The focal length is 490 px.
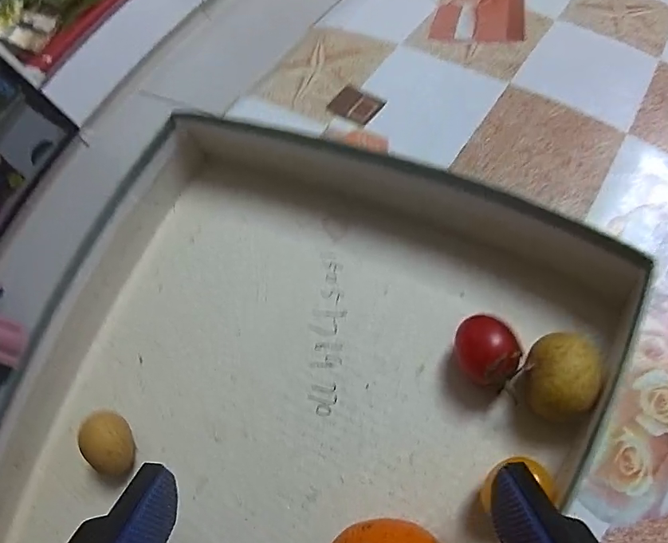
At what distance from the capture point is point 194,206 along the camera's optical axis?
0.758 ft

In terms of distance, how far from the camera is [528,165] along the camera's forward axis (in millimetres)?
196

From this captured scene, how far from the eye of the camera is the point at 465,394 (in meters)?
0.158

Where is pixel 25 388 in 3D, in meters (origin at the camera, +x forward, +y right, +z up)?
(0.186, -0.140, -0.048)

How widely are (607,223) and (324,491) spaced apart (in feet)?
0.489

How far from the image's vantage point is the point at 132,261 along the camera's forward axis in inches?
8.88

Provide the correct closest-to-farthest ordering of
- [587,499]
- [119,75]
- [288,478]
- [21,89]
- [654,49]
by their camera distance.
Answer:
1. [587,499]
2. [288,478]
3. [654,49]
4. [21,89]
5. [119,75]

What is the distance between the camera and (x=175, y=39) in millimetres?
1382

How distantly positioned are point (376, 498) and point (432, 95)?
18.3 centimetres

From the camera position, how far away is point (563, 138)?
19.7 cm

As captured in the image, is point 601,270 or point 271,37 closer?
point 601,270

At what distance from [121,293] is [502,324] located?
17.3cm

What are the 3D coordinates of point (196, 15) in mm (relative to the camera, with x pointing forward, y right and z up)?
(1390, -433, 840)

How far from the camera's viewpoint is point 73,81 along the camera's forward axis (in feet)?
3.881

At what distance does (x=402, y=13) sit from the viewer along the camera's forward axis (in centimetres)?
25.9

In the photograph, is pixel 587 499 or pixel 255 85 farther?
pixel 255 85

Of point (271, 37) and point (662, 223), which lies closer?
point (662, 223)

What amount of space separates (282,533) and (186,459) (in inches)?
1.93

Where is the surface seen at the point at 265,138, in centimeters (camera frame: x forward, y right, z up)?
(19.7, -2.8, 5.5)

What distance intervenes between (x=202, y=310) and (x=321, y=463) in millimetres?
84

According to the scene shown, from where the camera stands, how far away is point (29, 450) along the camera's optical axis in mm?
194

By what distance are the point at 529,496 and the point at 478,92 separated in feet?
0.627

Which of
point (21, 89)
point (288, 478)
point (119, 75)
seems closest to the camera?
point (288, 478)
